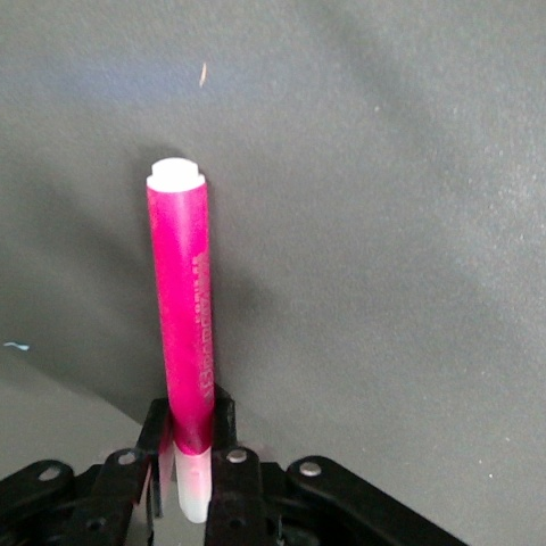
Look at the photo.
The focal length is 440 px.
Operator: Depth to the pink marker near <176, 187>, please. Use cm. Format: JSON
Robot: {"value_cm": 10.7}
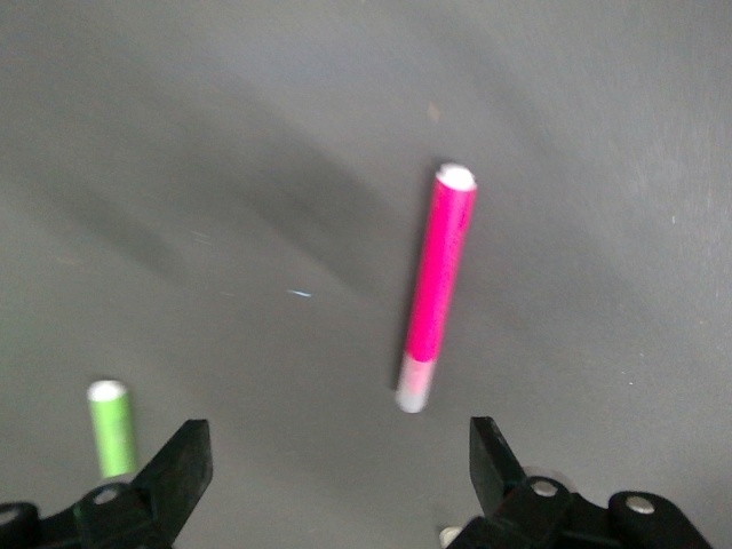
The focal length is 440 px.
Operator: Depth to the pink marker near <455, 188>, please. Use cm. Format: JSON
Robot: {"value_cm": 18.7}
